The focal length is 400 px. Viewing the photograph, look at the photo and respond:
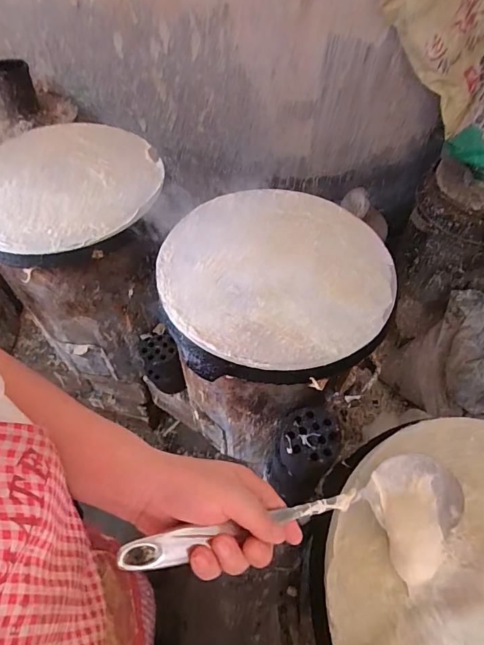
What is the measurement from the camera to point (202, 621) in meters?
1.157

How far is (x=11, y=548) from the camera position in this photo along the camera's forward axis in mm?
199

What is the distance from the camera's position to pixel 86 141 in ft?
2.794

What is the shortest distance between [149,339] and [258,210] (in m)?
0.433

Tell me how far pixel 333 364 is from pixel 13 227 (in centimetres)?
58.8

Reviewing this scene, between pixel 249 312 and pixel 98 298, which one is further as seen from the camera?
pixel 98 298

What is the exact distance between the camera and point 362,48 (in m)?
1.247

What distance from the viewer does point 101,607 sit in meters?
0.297

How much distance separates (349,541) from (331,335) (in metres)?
0.264

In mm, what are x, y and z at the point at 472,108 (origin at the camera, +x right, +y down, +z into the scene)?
(730, -679, 1265)

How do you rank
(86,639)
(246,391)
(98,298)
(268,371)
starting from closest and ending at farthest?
1. (86,639)
2. (268,371)
3. (246,391)
4. (98,298)

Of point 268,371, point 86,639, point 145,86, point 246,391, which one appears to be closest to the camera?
point 86,639

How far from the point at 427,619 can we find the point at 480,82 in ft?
4.695

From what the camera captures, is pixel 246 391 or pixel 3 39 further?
pixel 3 39

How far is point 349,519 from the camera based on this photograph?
17.81 inches

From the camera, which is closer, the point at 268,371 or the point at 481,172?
the point at 268,371

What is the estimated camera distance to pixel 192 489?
292 millimetres

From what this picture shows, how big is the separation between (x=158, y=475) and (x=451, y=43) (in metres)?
1.456

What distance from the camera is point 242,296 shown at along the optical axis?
24.32 inches

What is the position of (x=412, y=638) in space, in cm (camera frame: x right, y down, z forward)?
(16.1, 29.9, 38.2)

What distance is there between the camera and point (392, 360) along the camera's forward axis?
1592 millimetres

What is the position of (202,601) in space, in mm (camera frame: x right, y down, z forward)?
(-116, 831, 1211)

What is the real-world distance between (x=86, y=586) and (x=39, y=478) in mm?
121
